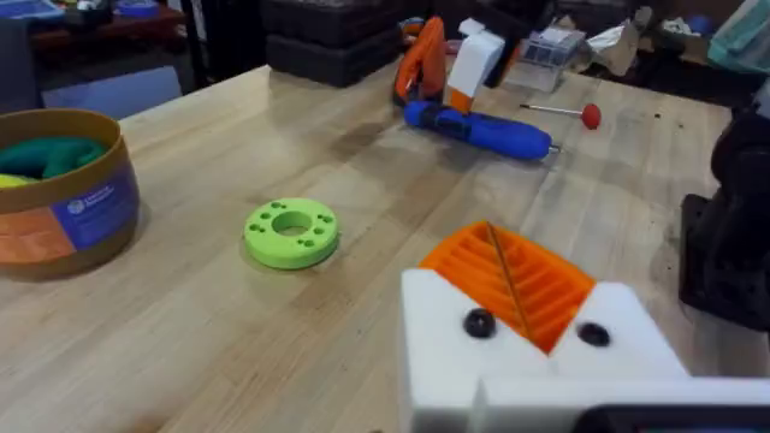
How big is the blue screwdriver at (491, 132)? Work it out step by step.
True size ≈ 20.6 cm
Endpoints: (406, 108), (551, 150)
Apparent size = √((551 - 406)² + (150 - 108)²) = 151 px
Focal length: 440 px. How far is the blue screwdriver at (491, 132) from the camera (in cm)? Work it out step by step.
Depth = focal length × true size / apparent size = 440 × 20.6 / 151 = 60.0 cm
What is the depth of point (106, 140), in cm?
40.9
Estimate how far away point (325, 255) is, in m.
0.41
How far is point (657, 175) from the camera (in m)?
0.58
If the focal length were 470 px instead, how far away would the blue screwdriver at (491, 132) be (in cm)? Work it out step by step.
Depth = focal length × true size / apparent size = 470 × 20.6 / 151 = 64.1 cm
